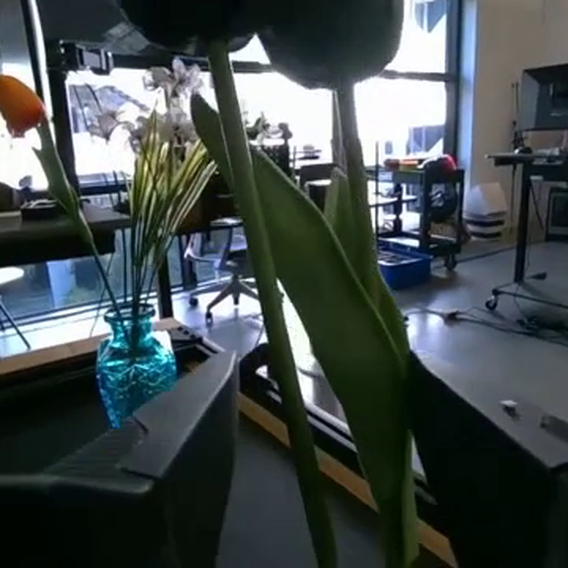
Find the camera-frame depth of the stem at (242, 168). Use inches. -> 4.2in
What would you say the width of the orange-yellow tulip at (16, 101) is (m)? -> 0.030m
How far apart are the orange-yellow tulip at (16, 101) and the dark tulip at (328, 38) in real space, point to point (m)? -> 0.375m
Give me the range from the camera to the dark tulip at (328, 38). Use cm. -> 11.2cm
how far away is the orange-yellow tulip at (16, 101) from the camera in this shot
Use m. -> 0.402m
